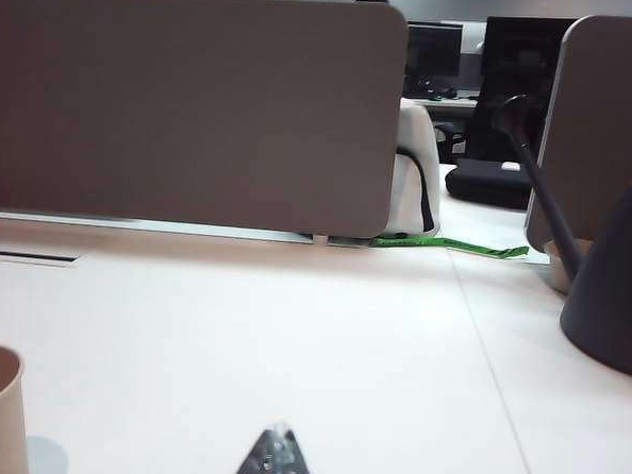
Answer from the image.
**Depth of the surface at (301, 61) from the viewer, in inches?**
25.6

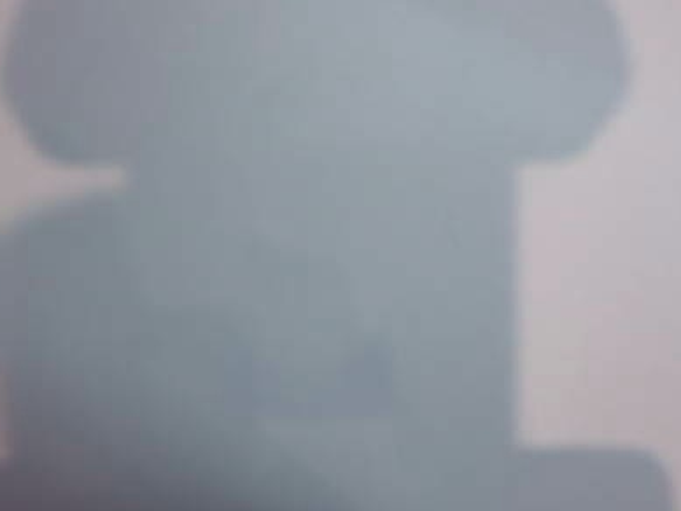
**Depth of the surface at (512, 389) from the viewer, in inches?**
4.3

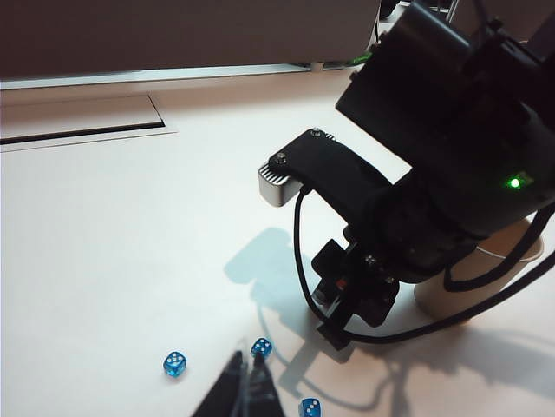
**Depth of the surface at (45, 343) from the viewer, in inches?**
10.9

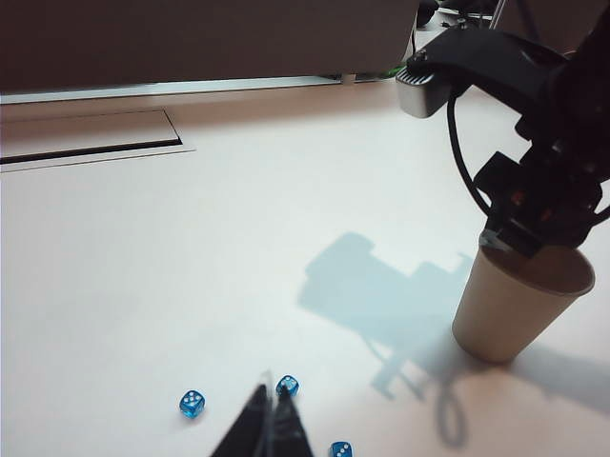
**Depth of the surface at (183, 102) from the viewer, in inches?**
23.8

